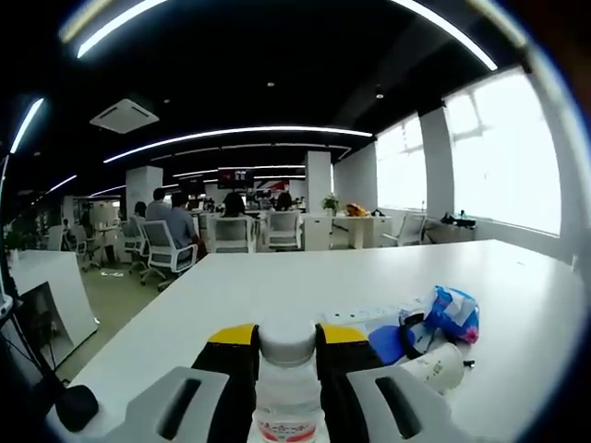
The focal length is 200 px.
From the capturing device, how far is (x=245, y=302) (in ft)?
1.572

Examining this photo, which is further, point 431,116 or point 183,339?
point 431,116

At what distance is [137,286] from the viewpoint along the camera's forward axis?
2229 mm

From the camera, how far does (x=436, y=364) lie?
0.498 feet

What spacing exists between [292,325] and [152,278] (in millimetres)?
3470

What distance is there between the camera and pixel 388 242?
2895mm

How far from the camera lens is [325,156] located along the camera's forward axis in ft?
19.195

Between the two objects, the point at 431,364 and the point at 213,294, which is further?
the point at 213,294

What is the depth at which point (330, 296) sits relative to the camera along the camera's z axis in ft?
1.662

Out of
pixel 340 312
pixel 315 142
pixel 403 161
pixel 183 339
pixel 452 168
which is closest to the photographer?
pixel 183 339

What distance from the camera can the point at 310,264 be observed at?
2.595 ft

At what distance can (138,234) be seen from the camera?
233.3cm

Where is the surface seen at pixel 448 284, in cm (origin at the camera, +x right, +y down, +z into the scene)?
(51.7, 17.1, 48.6)

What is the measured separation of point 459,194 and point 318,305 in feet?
9.677

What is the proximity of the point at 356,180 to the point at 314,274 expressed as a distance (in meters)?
5.792

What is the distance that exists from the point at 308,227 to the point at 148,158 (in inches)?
210.52

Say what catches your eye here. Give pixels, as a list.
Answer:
- water bottle [286,392]

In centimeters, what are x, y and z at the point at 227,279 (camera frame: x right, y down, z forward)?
(-22.7, 15.6, 63.4)
